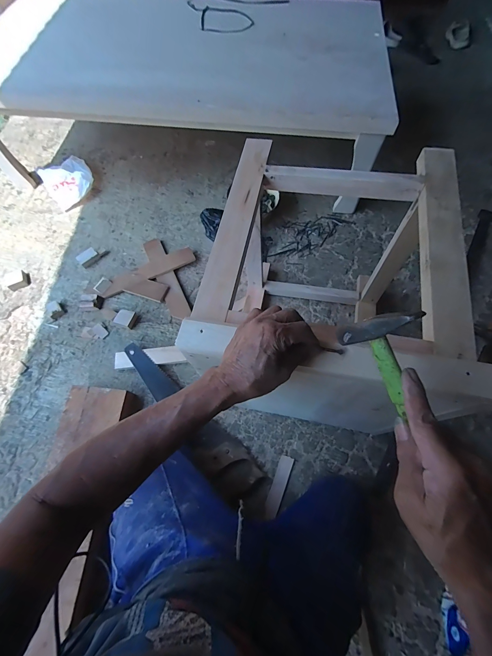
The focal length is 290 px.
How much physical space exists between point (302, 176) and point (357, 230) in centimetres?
59.7

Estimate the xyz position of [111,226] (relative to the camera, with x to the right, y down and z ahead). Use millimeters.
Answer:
(-504, -382, 1093)

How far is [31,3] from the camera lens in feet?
3.543

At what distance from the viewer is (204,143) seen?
1279mm

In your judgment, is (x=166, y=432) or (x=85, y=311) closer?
(x=166, y=432)

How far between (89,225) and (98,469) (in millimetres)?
1058

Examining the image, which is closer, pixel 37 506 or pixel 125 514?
pixel 37 506

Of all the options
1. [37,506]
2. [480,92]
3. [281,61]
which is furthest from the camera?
[480,92]

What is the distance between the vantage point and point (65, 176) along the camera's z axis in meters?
1.146

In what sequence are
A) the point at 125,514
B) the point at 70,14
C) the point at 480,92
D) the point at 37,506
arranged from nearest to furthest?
the point at 37,506 < the point at 125,514 < the point at 70,14 < the point at 480,92

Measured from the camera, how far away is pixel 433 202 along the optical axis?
0.492 m

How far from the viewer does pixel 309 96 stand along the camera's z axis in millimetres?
860

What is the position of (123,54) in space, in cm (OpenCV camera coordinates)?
(-40.8, -91.1, 97.0)

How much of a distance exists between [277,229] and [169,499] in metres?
0.904

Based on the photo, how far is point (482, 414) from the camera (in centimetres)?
80.1

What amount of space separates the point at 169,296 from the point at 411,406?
0.827 metres

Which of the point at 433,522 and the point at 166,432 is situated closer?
the point at 433,522

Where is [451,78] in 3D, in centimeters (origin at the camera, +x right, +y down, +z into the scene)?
(97.9, -119.0, 138.6)

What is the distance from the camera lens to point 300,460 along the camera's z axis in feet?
2.498

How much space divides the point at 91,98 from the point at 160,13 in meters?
0.422

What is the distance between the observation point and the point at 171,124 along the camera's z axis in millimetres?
882

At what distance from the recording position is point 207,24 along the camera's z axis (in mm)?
1007

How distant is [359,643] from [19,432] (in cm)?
95.4
